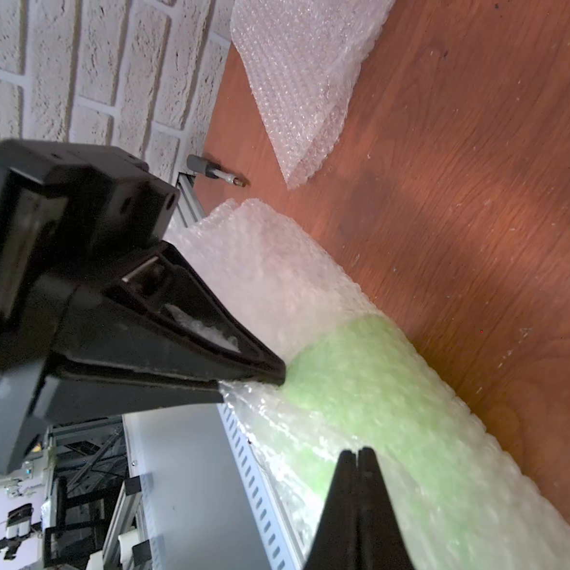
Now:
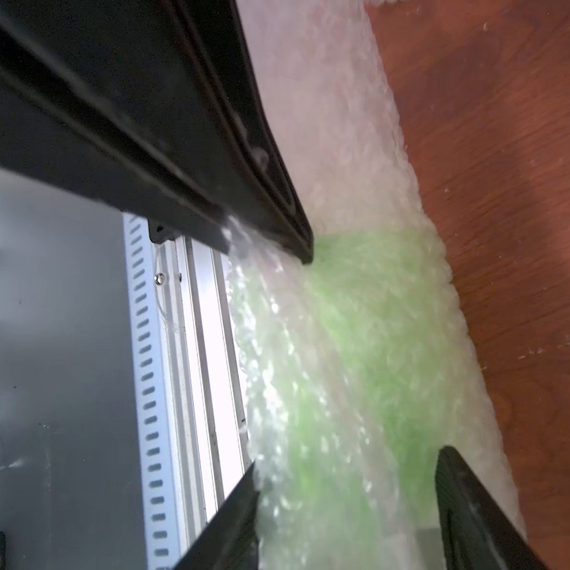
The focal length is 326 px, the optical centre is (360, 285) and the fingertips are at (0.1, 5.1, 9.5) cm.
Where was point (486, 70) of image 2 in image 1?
[380, 181]
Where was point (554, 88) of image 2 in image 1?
[424, 167]
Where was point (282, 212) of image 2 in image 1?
[254, 362]
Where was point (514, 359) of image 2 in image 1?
[496, 370]
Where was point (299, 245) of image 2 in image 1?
[270, 376]
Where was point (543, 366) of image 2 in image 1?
[518, 364]
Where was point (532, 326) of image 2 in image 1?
[494, 336]
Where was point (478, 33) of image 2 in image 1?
[367, 162]
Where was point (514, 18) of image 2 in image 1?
[382, 141]
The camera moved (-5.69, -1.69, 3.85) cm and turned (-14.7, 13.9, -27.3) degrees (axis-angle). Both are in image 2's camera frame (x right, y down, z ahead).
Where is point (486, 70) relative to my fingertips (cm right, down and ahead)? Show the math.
In image 1: (380, 181)
Lens distortion: small
Without the rotation = (380, 181) rotated by (14.7, -13.9, 27.3) degrees = (373, 87)
Shift in x = 373 - 486 = -113 px
Pixels from centre = 373 - 360 = 13 px
Depth = (focal length * move right - pixels from centre * move ahead) / shift = (326 * (-5.69) - 13 * 3.85) / (-113) = (-1854.94 - 50.05) / (-113) = -1904.99 / (-113) = 16.9 cm
Right of the camera: about 6.5 cm
Down from the camera: about -10.4 cm
From the fingertips = (right, down, depth) - fingertips = (6.5, -10.4, 16.9) - (0.1, 5.1, 9.5) = (6.4, -15.5, 7.4) cm
Would the fingertips close on that exact spot? no
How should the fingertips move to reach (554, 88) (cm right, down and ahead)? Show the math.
In image 1: (424, 167)
Lens distortion: small
Without the rotation = (424, 167) rotated by (14.7, -13.9, 27.3) degrees = (421, 100)
Shift in x = 421 - 554 = -133 px
Pixels from centre = 421 - 360 = 61 px
Depth = (focal length * move right - pixels from centre * move ahead) / shift = (326 * (-5.69) - 61 * 3.85) / (-133) = (-1854.94 - 234.85) / (-133) = -2089.79 / (-133) = 15.7 cm
Right of the camera: about 9.5 cm
Down from the camera: about -8.9 cm
From the fingertips = (right, down, depth) - fingertips = (9.5, -8.9, 15.7) - (0.1, 5.1, 9.5) = (9.4, -14.0, 6.2) cm
Would the fingertips close on that exact spot? no
